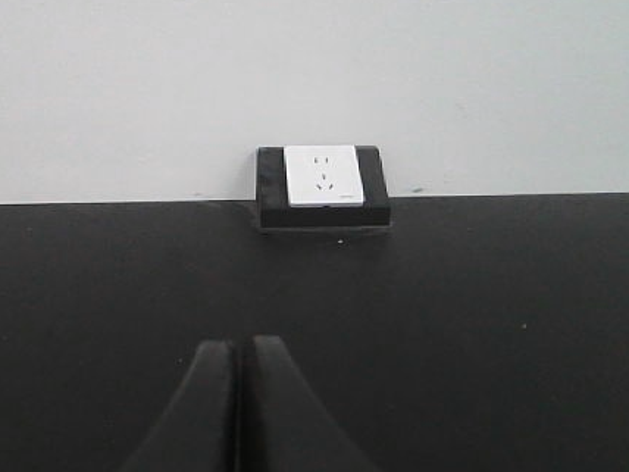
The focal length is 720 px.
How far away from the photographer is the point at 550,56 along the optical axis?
86.9 cm

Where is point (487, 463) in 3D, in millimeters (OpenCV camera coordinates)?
(109, 145, 487)

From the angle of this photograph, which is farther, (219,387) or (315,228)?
(315,228)

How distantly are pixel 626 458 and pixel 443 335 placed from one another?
166 mm

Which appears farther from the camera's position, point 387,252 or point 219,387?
point 387,252

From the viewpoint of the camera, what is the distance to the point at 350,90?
85.2cm

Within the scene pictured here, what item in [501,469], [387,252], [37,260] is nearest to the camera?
[501,469]

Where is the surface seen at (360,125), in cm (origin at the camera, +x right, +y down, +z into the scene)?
(5.5, -13.3, 87.2)

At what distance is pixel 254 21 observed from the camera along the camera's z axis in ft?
2.607

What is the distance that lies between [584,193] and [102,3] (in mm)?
626

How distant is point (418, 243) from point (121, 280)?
0.318m

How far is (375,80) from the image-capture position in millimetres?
850

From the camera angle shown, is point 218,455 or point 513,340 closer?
point 218,455

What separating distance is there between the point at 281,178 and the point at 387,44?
0.196 meters

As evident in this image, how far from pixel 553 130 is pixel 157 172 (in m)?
0.480

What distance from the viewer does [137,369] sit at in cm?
55.5

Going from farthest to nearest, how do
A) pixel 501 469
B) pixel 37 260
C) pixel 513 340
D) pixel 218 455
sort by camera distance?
pixel 37 260, pixel 513 340, pixel 501 469, pixel 218 455

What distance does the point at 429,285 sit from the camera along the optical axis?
0.704 metres

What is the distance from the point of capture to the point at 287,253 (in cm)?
75.4

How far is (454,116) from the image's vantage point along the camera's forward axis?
88.4cm

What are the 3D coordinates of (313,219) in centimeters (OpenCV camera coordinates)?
(-0.1, -1.8, 81.0)

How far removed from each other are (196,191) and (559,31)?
1.503 ft

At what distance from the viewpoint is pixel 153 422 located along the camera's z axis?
0.502 meters
